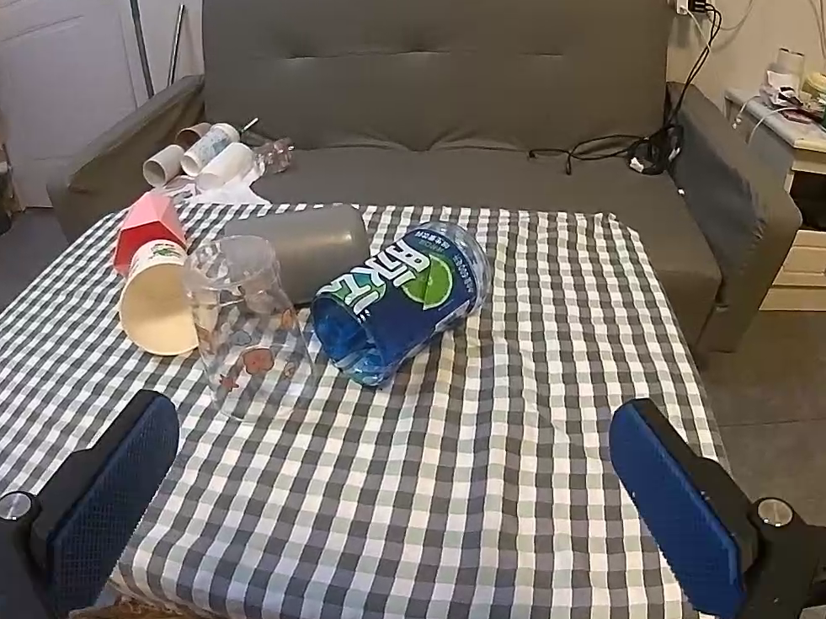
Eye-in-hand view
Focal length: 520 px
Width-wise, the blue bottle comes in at 0.063 metres.
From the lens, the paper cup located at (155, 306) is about 0.341 metres away.
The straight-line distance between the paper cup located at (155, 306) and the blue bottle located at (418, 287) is 0.188 metres.
